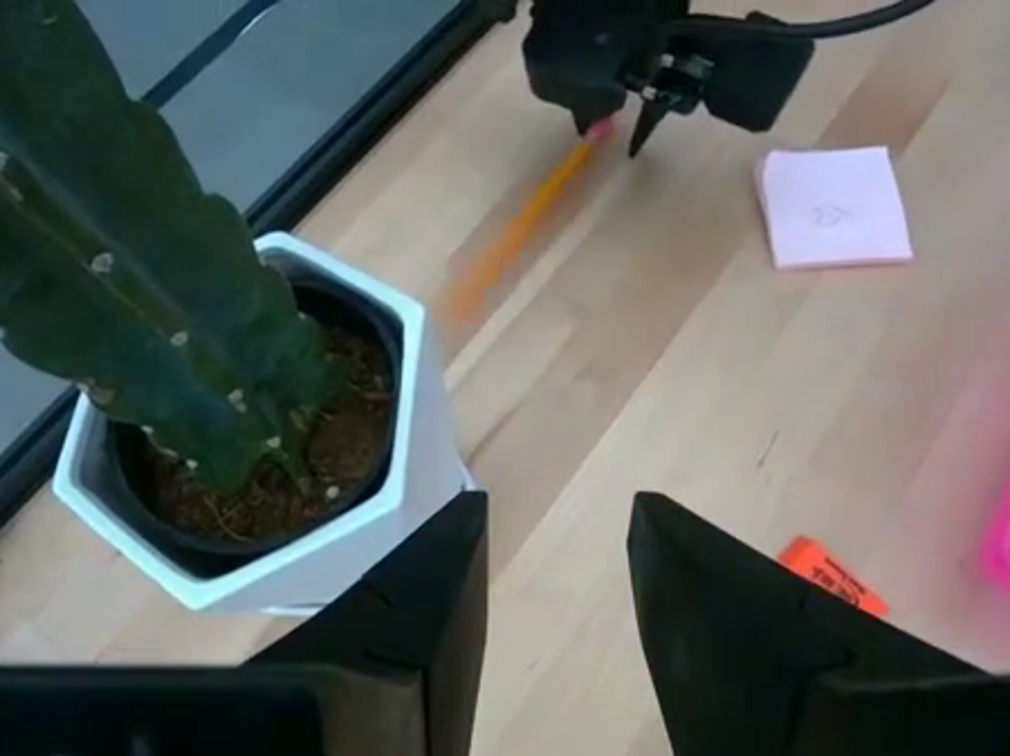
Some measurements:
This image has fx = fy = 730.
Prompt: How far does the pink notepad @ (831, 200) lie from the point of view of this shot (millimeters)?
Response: 427 millimeters

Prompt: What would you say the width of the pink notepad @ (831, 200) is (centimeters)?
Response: 7.8 centimeters

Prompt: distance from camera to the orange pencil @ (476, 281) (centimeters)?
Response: 43.6 centimeters

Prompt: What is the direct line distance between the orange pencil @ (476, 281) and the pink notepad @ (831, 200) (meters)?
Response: 0.215 meters

